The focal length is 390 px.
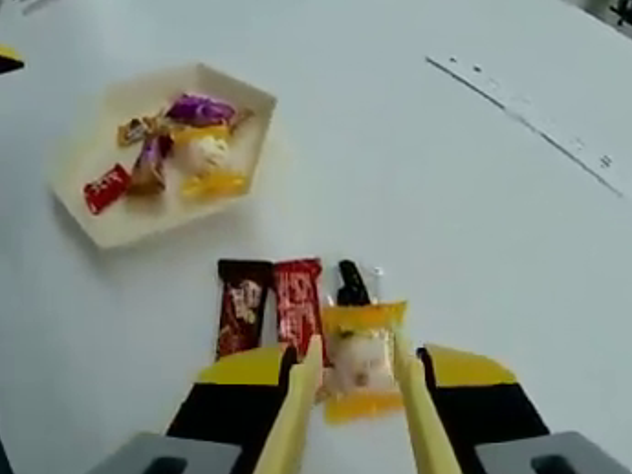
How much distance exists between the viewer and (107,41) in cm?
47.2

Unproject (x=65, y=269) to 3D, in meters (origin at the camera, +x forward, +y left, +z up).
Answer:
(0.265, 0.202, -0.034)

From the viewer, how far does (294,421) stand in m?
0.08

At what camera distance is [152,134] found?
0.31 m

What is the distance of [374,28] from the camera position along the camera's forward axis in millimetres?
489

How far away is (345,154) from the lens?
1.112 feet

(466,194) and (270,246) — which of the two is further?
(466,194)

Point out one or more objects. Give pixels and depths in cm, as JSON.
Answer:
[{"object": "yellow-wrapped snack", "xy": [363, 359], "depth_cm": 21.4}, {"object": "tray", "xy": [83, 194], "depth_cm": 29.9}, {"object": "thin seam strip", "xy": [523, 116], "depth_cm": 38.3}]

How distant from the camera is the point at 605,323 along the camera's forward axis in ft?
0.79

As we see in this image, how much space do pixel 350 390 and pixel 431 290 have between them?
0.10 m

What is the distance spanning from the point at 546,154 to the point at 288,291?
0.30m

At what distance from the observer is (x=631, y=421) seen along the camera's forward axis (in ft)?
0.63

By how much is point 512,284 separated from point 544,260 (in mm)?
42

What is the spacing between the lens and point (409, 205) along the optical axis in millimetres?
307

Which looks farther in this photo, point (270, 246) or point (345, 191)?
point (345, 191)

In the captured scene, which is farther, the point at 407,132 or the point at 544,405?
the point at 407,132

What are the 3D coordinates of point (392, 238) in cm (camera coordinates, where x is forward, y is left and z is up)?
(29.0, -5.8, -0.2)

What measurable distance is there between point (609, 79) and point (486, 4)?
28.2 centimetres
